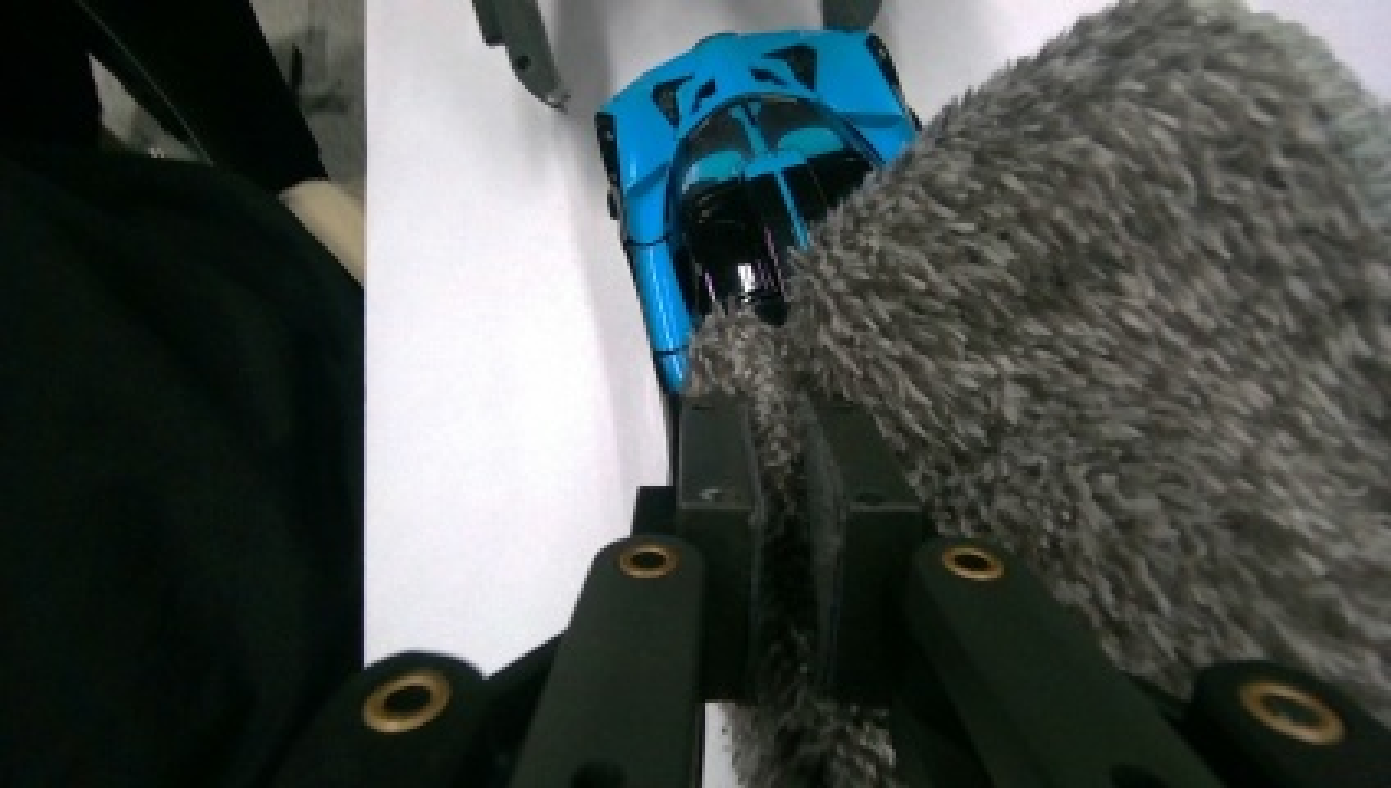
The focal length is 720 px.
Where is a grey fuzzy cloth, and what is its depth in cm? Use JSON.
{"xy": [1094, 293], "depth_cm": 9.9}
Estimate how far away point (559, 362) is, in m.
0.162
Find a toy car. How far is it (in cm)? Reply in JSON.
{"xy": [749, 129], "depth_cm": 14.9}
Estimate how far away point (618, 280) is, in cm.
16.9
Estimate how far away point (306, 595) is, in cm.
22.6
